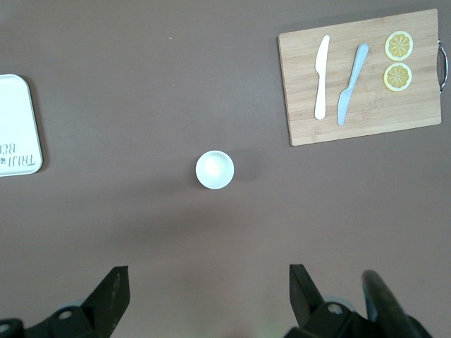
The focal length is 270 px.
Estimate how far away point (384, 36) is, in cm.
56.7
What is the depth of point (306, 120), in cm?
59.0
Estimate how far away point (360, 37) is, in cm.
56.7
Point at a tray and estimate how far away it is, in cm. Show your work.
Pixel: (17, 127)
Endpoints: (21, 77), (21, 174)
Apparent size = 174 - 77 = 97 px
Actual size ~ 21.6 cm
Distance = focal length * actual size / apparent size = 270 * 21.6 / 97 = 60.1 cm
